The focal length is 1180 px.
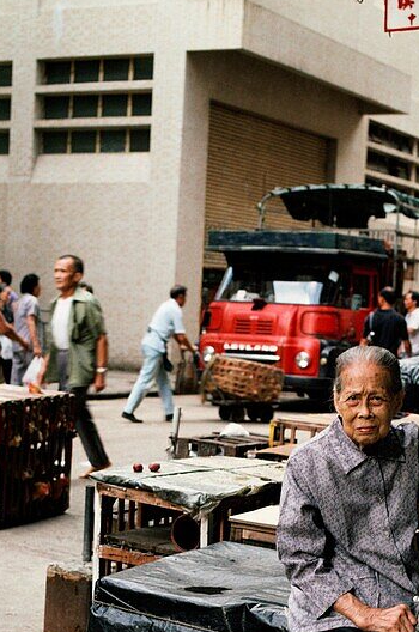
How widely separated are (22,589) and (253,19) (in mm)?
17560

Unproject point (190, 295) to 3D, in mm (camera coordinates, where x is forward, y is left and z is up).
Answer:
(23865, 365, 406)

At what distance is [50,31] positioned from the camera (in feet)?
81.7

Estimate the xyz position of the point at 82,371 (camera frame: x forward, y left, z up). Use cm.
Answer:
(1021, 109, -48)

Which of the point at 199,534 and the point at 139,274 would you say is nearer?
the point at 199,534

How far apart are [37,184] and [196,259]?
12.5ft

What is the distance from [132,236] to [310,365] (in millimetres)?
7534

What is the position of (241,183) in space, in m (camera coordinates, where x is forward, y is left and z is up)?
(25.73, -0.69, 2.81)

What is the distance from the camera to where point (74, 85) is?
2482 centimetres

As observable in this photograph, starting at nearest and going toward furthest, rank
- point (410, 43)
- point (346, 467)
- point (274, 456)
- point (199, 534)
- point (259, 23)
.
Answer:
1. point (346, 467)
2. point (199, 534)
3. point (274, 456)
4. point (259, 23)
5. point (410, 43)

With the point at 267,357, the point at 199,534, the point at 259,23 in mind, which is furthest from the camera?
the point at 259,23

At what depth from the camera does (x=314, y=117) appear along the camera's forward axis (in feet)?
91.3

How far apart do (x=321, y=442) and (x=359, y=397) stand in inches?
7.8

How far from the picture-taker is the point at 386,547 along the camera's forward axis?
3696 mm

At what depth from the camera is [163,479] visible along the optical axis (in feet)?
19.4

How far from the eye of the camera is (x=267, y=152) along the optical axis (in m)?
26.7

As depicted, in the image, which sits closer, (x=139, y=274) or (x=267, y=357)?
(x=267, y=357)

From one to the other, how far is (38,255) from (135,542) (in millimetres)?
19873

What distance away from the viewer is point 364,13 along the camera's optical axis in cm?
2923

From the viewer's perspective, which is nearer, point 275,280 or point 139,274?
point 275,280

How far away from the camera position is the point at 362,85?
27.1 metres

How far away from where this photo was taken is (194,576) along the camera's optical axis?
4415 millimetres

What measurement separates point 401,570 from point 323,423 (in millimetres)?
4755
